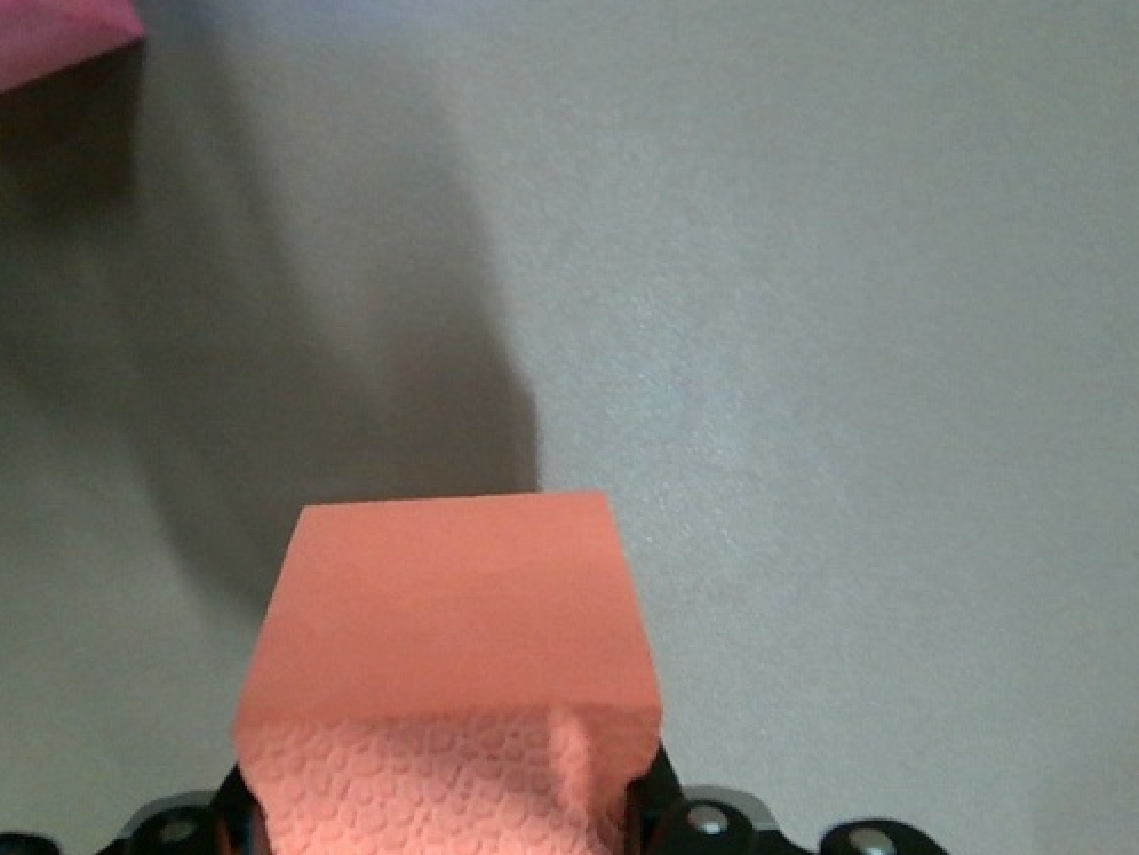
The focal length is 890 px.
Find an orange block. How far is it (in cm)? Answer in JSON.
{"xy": [451, 716], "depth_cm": 11.9}
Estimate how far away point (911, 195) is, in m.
0.193
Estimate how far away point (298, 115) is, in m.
0.171
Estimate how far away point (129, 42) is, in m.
0.163
